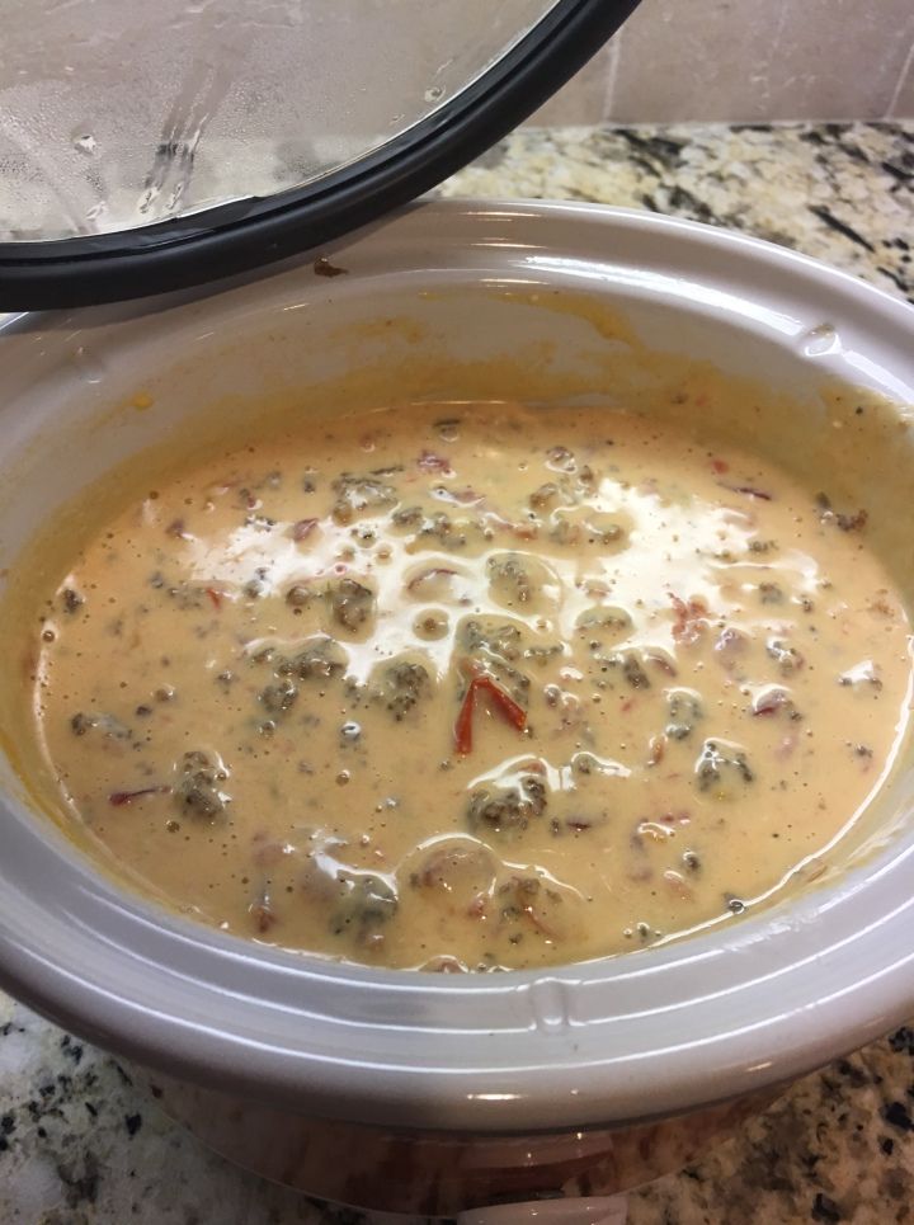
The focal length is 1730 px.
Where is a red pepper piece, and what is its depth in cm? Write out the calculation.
Position in the image: (470, 703)
Opposite edges: (455, 731), (509, 695)
Size in the image = √((509 − 455)² + (731 − 695)²) = 65 px
Real size ≈ 1.9 cm
Depth = focal length × real size / size in the image = 1730 × 1.9 / 65 = 50.6 cm
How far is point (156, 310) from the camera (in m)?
0.522
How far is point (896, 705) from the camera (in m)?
0.509
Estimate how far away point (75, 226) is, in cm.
48.6
